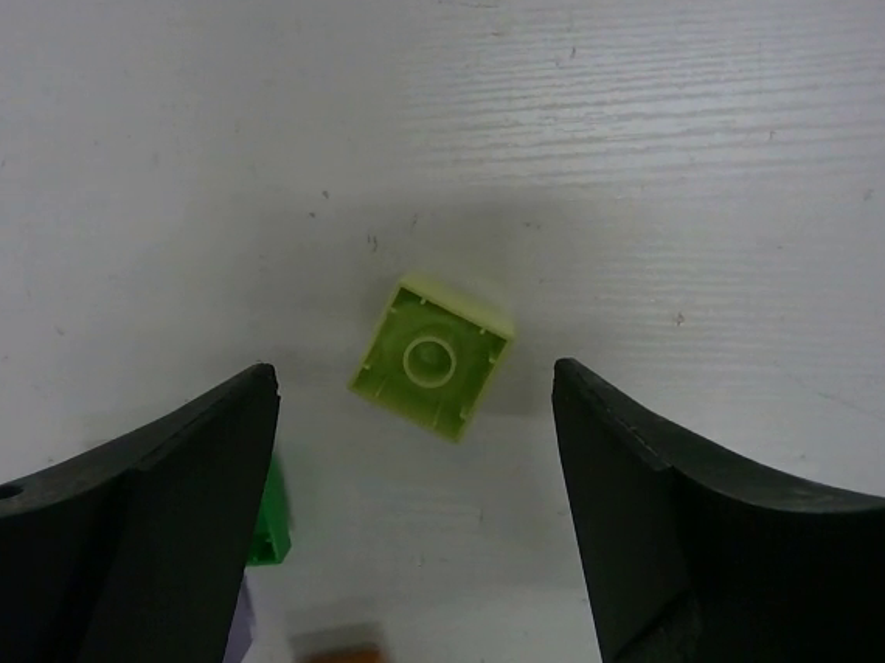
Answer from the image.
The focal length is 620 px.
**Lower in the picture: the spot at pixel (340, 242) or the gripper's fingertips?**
The gripper's fingertips are lower in the picture.

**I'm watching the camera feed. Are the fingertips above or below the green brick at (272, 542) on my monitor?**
In the picture, the fingertips are above the green brick at (272, 542).

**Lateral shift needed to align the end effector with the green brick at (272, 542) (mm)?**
43 millimeters to the left to line up with the green brick at (272, 542).

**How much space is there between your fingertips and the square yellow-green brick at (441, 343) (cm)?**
That's about 1.0 centimeters.

